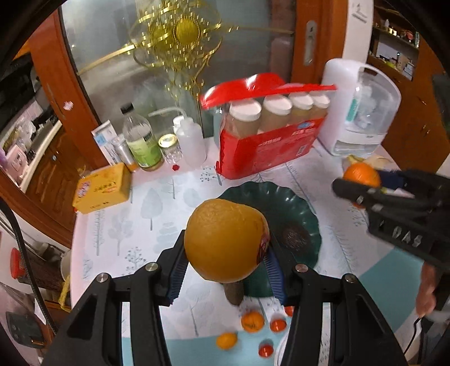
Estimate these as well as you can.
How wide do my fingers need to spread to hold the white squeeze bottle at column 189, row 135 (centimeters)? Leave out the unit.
5.7
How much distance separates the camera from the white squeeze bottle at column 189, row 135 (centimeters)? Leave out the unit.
37.4
